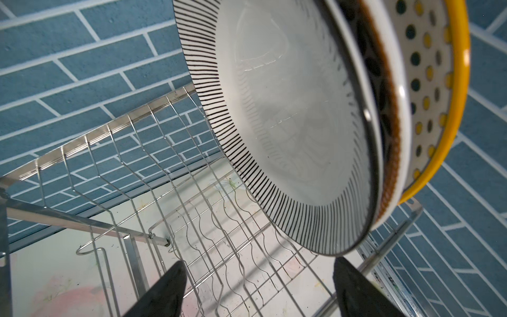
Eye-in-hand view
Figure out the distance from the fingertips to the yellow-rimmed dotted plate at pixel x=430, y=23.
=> The Euclidean distance from the gripper fingertips to the yellow-rimmed dotted plate at pixel x=430, y=23 is 12.2 centimeters.
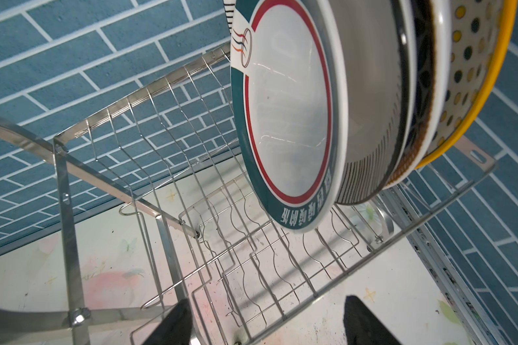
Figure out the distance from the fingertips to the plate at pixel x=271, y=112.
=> The Euclidean distance from the gripper fingertips to the plate at pixel x=271, y=112 is 15.7 centimeters.
